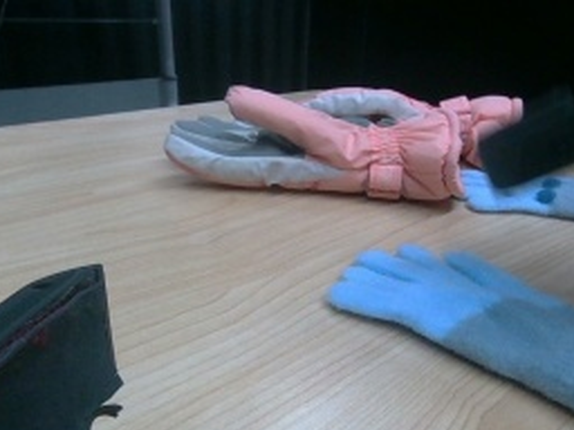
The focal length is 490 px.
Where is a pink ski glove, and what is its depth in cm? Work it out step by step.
Pixel: (366, 139)
Opposite edges: (172, 127), (460, 150)
Span in pixels = √((460 - 172)² + (150 - 127)²) = 289 px
Physical span ≈ 19.5 cm
Distance from the camera = focal length · physical span / span in pixels = 490 · 19.5 / 289 = 33.1 cm
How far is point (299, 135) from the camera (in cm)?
31.5
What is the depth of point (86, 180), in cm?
33.9
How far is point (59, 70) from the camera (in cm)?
144.7
